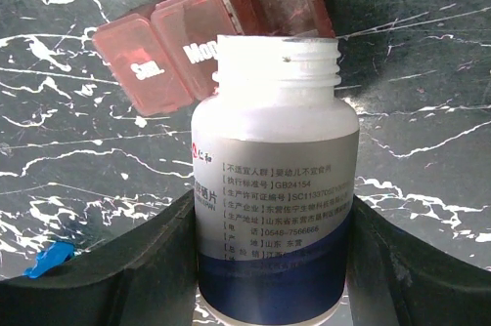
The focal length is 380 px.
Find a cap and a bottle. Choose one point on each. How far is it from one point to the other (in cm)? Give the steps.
Cap: at (126, 43), depth ≈ 14.2 cm
Bottle: at (275, 145), depth ≈ 9.4 cm
Gap in the image plane ≈ 6.8 cm
Depth gap = 14.2 - 9.4 = 4.8 cm
Straight-line distance = √(gap in the image plane² + depth gap²) = √(6.8² + 4.8²) = 8.3 cm
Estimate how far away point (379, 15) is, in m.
0.14
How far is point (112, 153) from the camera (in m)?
0.22
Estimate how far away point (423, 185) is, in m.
0.19
